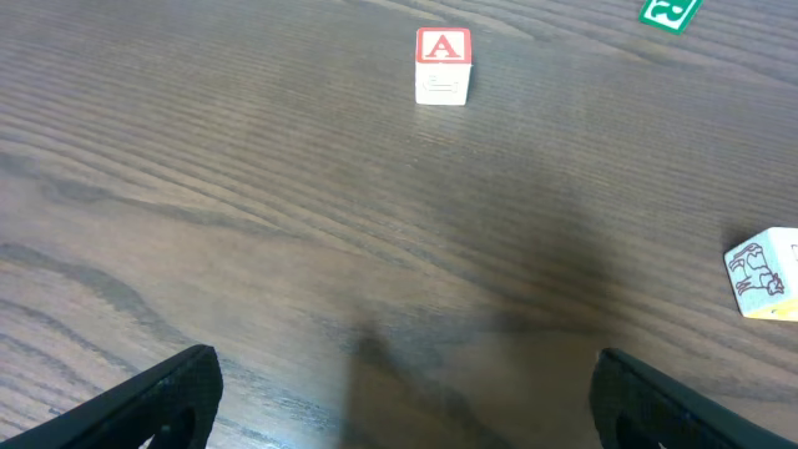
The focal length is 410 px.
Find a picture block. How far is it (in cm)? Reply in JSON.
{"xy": [762, 275], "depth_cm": 16.8}
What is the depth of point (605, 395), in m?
0.089
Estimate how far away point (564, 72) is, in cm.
25.2
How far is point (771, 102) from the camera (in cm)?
23.6
